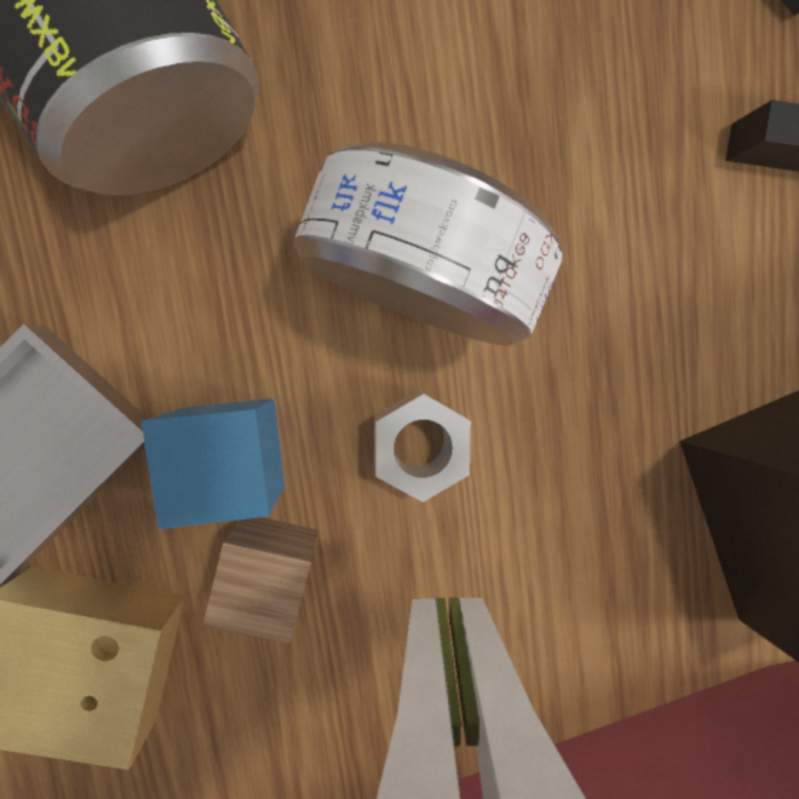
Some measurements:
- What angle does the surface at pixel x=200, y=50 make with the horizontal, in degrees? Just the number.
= 59
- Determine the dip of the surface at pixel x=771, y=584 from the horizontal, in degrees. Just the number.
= 90
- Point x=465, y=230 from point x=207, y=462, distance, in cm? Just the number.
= 11.7
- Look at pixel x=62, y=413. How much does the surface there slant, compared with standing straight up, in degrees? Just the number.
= 90
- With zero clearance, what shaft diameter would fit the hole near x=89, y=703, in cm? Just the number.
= 0.6
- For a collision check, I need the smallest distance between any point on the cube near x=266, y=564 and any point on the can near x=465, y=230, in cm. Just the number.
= 10.2
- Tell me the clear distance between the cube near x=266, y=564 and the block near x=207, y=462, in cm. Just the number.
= 1.0
